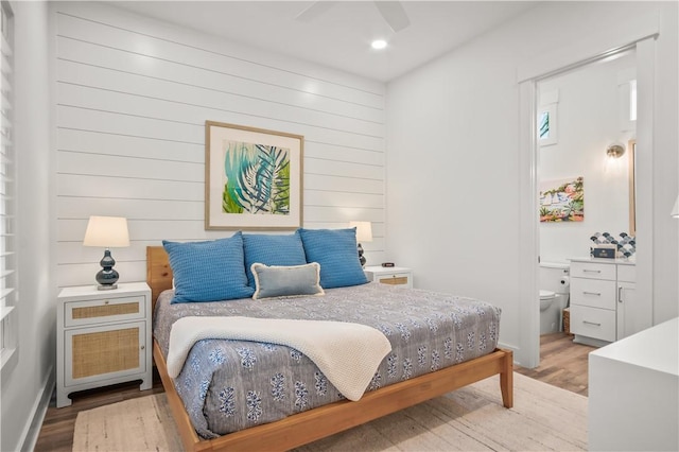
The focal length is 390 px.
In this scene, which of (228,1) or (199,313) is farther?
(228,1)

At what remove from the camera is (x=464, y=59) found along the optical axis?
365 cm

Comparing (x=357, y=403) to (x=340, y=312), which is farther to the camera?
(x=340, y=312)

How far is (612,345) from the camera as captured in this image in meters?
1.53

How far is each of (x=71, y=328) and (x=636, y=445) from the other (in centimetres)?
296

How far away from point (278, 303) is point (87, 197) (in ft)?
5.66

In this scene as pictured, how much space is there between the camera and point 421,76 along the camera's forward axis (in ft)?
13.5

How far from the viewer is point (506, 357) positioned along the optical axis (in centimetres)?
238

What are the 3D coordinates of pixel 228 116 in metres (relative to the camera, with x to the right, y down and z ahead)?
(-1.02, -1.01, 3.55)

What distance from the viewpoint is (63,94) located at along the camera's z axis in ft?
9.44

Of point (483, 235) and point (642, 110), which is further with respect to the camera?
point (483, 235)

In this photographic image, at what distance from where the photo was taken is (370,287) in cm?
316

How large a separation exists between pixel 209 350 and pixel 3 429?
0.89 meters

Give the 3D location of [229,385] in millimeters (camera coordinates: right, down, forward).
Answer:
(-414, 603, 1460)

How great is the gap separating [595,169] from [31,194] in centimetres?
507

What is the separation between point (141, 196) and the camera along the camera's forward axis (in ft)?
10.3

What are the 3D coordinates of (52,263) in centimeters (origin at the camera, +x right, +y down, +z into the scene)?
(-210, 28, 283)

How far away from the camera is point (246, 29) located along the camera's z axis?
340 cm

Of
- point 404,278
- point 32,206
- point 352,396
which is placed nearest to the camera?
point 352,396

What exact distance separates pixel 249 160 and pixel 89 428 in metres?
2.34

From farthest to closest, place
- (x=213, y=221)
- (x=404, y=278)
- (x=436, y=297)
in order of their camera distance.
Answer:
(x=404, y=278), (x=213, y=221), (x=436, y=297)

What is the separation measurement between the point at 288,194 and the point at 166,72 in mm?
1488

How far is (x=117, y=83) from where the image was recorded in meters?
3.08
